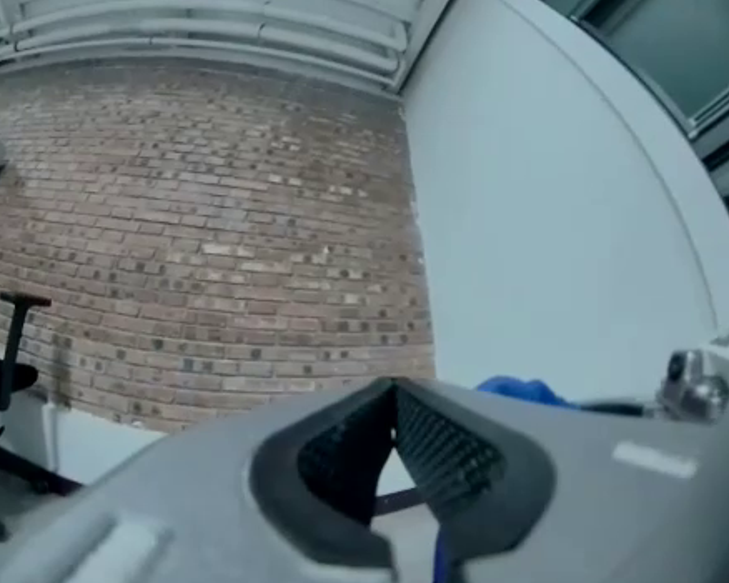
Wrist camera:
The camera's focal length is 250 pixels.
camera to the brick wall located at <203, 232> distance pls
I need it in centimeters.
approximately 92.9 cm
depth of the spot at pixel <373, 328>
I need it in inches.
approximately 42.4 in
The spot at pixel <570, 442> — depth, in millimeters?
approximately 52 mm
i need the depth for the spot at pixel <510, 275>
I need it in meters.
approximately 0.765 m
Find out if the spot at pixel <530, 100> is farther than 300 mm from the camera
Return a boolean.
true
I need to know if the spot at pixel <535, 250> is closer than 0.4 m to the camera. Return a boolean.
false
